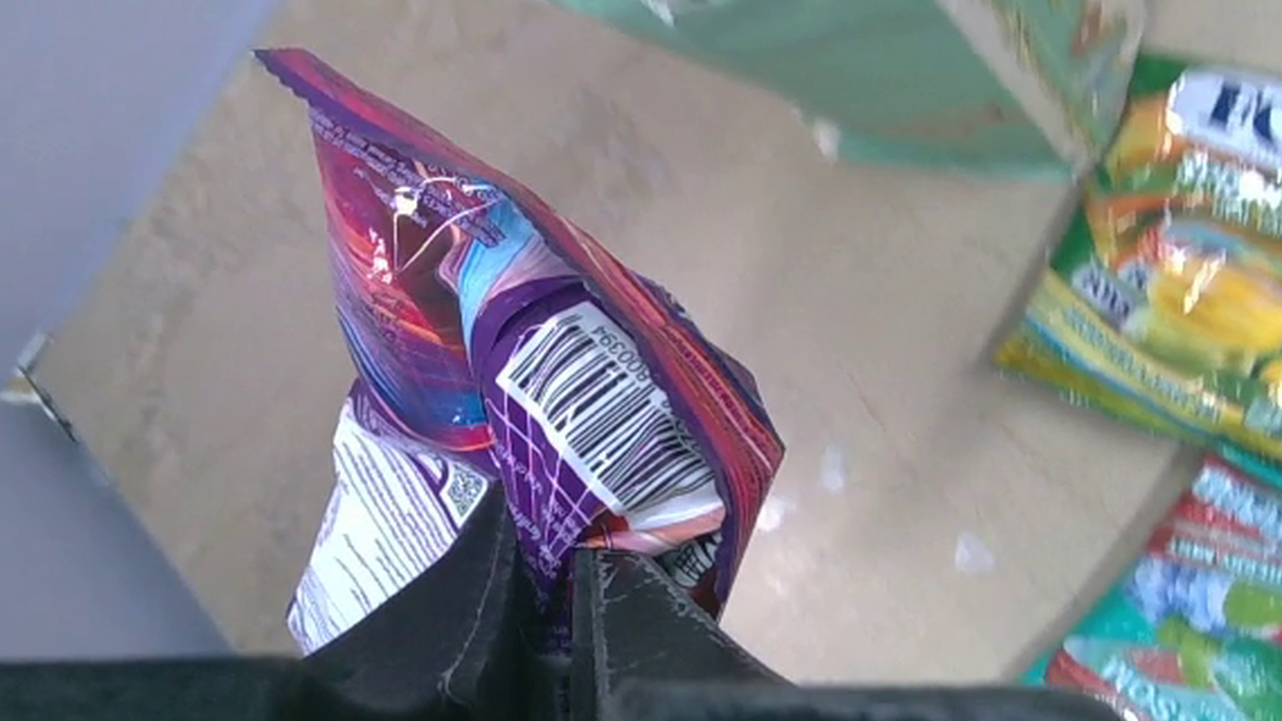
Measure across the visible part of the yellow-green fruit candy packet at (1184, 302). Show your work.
True size: about 14.7 cm
Edges: (1151, 427), (1245, 72)
Apparent size = sqrt((1245 - 1151)^2 + (427 - 72)^2) = 367 px
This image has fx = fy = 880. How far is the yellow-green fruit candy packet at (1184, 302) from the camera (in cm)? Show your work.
Depth = focal length * true size / apparent size = 880 * 14.7 / 367 = 35.2 cm
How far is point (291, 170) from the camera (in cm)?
55.1
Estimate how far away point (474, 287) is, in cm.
13.3
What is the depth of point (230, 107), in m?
0.575
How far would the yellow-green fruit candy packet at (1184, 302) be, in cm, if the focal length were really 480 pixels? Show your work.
Depth = focal length * true size / apparent size = 480 * 14.7 / 367 = 19.2 cm
